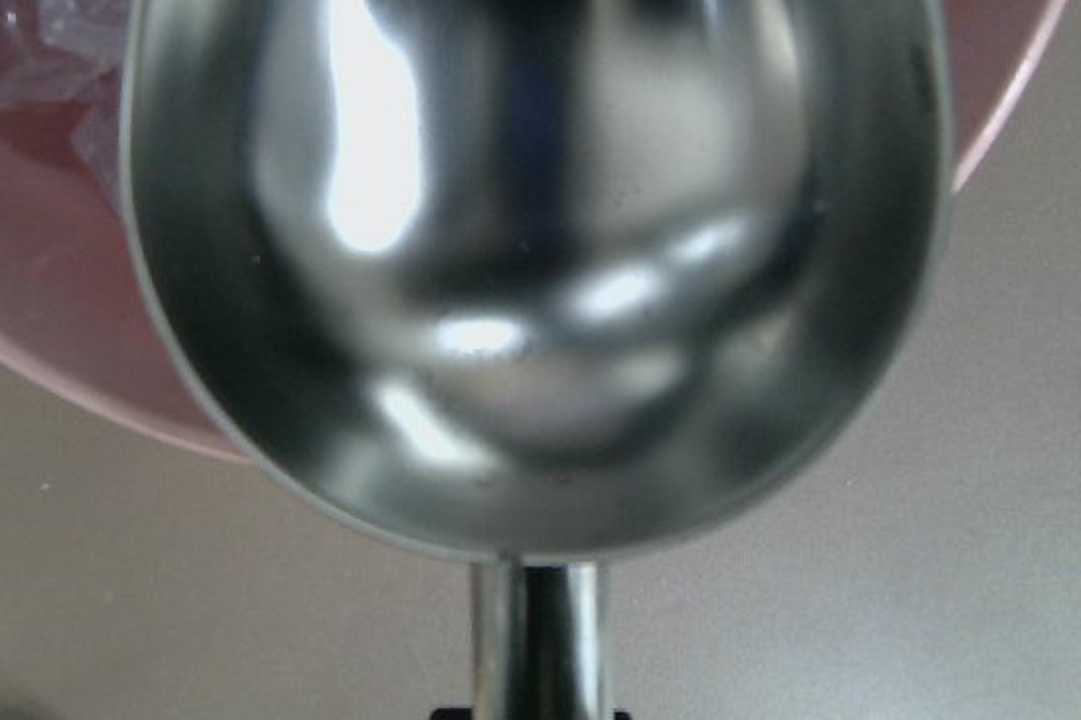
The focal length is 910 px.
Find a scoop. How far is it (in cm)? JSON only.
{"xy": [535, 133], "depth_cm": 11.9}
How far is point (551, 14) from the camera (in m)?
0.119
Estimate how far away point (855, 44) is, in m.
0.116
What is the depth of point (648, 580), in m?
0.280
